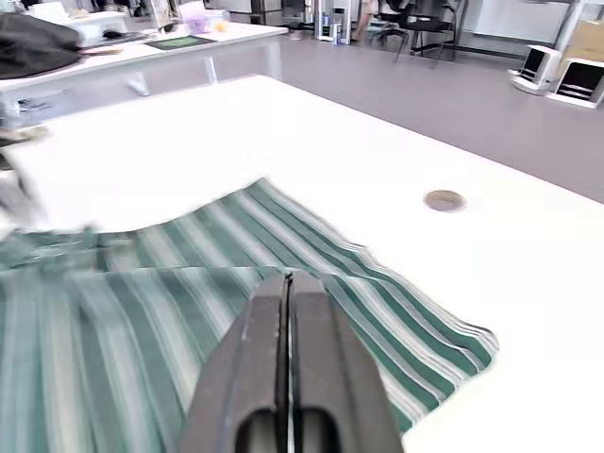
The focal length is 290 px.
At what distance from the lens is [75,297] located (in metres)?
0.25

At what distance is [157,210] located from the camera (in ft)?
1.20

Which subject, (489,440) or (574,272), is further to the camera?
(574,272)

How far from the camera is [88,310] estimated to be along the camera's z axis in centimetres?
24.4

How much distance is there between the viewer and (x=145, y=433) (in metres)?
0.18

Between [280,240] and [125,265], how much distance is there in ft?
0.52

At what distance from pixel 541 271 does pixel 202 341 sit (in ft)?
1.02

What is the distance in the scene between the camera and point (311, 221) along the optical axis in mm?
333

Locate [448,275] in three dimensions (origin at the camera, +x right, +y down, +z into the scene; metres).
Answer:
(0.139, 0.027, 0.269)

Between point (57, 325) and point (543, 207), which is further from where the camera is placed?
point (543, 207)

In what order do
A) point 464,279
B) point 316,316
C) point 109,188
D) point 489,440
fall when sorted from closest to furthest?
1. point 316,316
2. point 489,440
3. point 464,279
4. point 109,188

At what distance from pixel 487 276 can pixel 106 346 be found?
0.33 metres

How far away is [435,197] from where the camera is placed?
35.6cm

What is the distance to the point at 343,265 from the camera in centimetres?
28.0

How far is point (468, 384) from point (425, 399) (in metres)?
0.03

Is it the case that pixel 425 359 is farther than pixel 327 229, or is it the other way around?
pixel 327 229

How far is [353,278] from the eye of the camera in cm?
26.2

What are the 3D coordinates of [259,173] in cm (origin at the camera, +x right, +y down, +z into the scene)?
(-6.0, -10.6, 41.9)

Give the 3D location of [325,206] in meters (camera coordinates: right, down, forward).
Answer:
(0.031, -0.049, 0.353)

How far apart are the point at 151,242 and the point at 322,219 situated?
193 mm

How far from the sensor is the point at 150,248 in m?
0.31

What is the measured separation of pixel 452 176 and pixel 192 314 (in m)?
0.36

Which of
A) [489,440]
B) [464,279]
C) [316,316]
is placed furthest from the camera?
[464,279]
